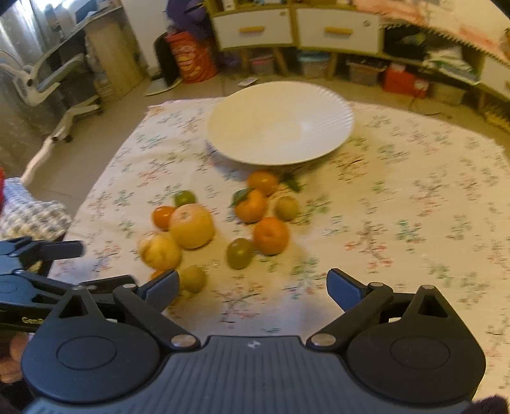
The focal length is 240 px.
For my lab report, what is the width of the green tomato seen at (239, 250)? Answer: 1.1 inches
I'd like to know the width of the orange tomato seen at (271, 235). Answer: 1.4 inches
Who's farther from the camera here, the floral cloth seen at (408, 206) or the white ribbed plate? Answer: The white ribbed plate
